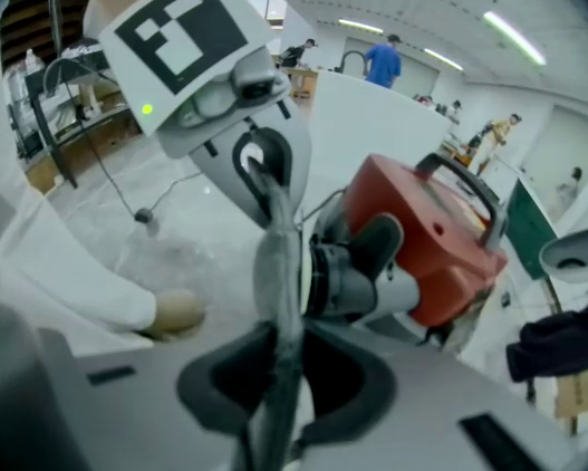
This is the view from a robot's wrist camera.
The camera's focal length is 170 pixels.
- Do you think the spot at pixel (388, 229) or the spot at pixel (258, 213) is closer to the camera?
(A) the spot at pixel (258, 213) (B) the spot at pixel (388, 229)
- B
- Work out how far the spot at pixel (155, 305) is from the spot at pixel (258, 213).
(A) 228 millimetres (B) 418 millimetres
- B
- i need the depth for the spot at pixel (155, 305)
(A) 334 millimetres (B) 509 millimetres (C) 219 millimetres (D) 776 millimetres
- A
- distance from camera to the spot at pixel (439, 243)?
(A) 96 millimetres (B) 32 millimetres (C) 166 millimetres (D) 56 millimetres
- A
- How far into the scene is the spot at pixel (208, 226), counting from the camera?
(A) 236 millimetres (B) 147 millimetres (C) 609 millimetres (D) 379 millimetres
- C
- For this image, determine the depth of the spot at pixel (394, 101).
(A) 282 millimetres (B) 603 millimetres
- B
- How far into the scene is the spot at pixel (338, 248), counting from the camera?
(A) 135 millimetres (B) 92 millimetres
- A
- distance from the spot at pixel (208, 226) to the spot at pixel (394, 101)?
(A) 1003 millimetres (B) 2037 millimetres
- A
